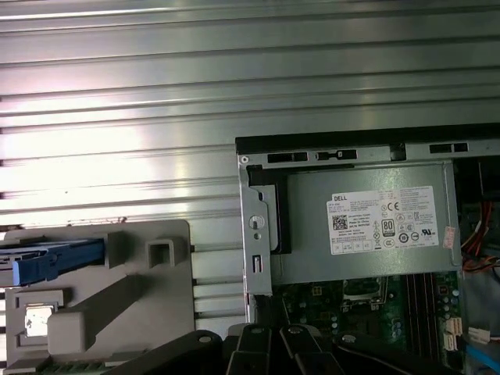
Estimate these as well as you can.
What's the depth of the white sticker near (373,220) in this frame?
A) 7.5 centimeters
B) 12.7 centimeters
C) 21.7 centimeters
C
How much is the width of the white sticker near (373,220)?
A) 1.6 centimeters
B) 2.6 centimeters
C) 1.0 centimeters
D) 4.1 centimeters
D
What would the white sticker near (373,220) measure tip to tip?
A) 2.4 centimeters
B) 14.0 centimeters
C) 4.3 centimeters
D) 7.8 centimeters
D
